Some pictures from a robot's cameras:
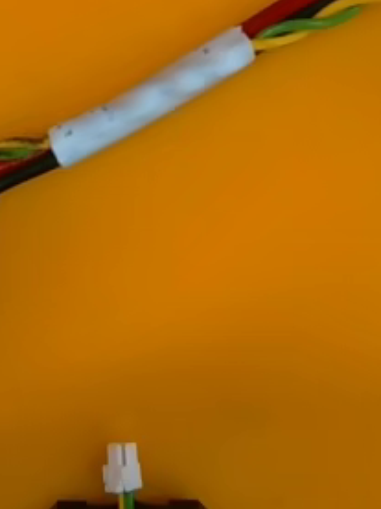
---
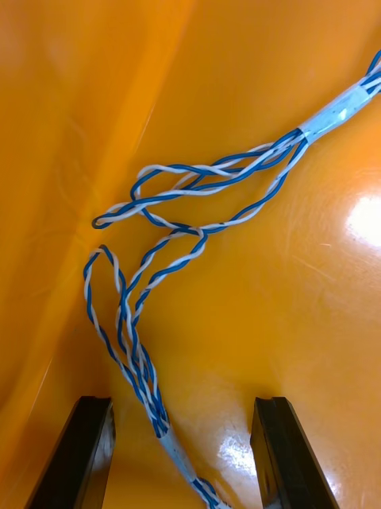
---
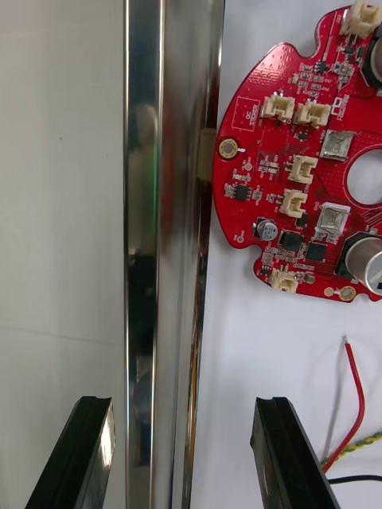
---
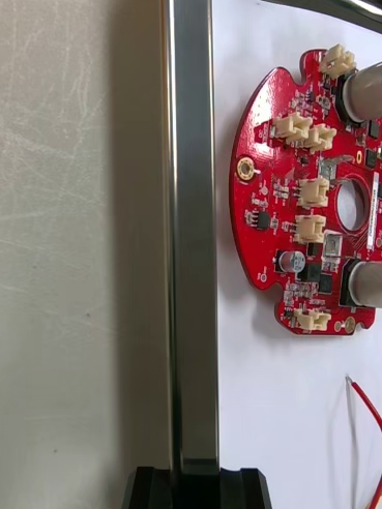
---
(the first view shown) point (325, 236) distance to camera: 9.0 centimetres
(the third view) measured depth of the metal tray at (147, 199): 9.5 centimetres
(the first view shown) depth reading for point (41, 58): 7.8 centimetres
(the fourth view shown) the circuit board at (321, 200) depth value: 14.1 centimetres
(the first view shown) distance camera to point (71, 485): 10.2 centimetres
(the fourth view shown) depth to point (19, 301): 10.3 centimetres
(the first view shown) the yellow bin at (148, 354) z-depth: 9.5 centimetres
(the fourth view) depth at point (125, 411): 11.7 centimetres
